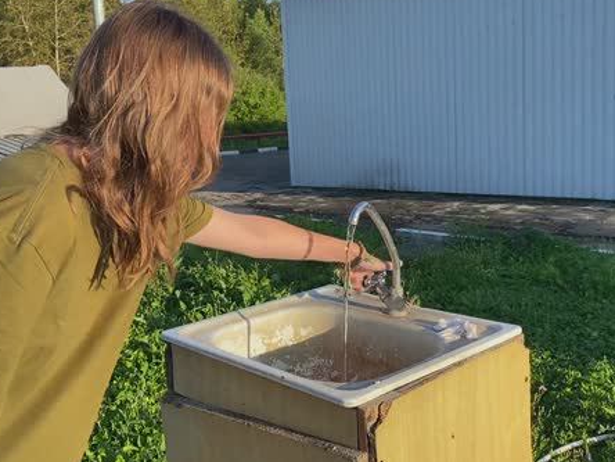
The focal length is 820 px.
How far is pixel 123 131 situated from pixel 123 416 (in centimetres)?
273

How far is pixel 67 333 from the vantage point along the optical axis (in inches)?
53.2

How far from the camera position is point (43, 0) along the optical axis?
29.0 meters

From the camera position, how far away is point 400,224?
32.5ft

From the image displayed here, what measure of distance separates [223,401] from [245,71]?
32190 millimetres

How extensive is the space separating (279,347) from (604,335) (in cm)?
266

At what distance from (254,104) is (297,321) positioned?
95.3 ft

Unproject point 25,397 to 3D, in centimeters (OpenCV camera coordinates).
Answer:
(-46, 27, 132)

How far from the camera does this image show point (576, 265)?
19.9 ft

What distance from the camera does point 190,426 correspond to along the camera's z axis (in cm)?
226

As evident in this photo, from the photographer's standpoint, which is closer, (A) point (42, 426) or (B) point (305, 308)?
(A) point (42, 426)

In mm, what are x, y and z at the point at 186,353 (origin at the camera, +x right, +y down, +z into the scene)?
(-336, 338, 2274)

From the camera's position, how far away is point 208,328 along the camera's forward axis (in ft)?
8.02

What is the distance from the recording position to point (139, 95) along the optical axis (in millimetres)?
1299

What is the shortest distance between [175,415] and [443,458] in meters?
0.77

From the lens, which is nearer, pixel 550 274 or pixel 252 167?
pixel 550 274

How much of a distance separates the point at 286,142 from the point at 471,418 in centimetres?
2663

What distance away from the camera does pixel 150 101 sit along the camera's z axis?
4.28 ft

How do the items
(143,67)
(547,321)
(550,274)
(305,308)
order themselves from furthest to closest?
1. (550,274)
2. (547,321)
3. (305,308)
4. (143,67)

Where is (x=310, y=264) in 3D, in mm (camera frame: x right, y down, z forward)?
(25, 251, 6235)

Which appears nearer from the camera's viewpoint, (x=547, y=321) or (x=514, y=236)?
(x=547, y=321)

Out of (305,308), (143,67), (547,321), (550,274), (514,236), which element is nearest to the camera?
(143,67)

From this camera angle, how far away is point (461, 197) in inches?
487
